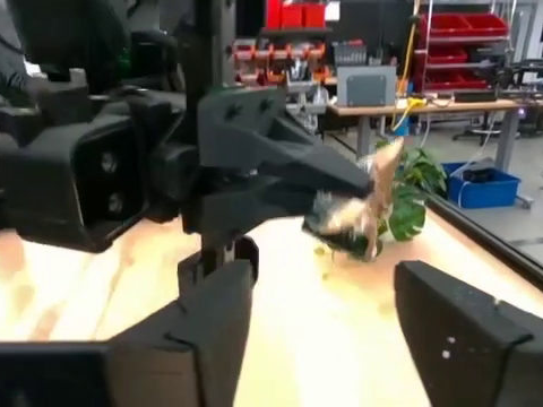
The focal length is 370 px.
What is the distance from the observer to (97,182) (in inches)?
5.61

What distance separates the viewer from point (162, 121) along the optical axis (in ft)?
0.54

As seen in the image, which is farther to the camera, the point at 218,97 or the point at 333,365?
the point at 333,365

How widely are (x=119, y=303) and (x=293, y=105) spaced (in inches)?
74.15

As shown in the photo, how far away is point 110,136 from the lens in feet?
0.48

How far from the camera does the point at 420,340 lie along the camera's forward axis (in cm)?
8.7

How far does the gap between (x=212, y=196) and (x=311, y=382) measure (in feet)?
0.72

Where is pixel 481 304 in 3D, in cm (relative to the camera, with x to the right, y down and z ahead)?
(4.2, 2.0, 7.1)

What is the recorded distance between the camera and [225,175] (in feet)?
0.57

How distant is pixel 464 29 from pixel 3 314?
4401mm

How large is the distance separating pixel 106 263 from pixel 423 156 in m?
0.46

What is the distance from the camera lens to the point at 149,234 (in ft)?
1.91

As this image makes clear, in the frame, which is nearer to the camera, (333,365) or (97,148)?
(97,148)

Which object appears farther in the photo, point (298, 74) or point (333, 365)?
point (298, 74)

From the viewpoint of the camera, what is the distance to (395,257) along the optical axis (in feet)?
1.58

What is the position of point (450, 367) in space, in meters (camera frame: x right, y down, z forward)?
(0.037, 0.034, 0.074)

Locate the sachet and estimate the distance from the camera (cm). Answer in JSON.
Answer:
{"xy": [351, 218], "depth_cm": 15.3}

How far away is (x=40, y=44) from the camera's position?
0.590 ft
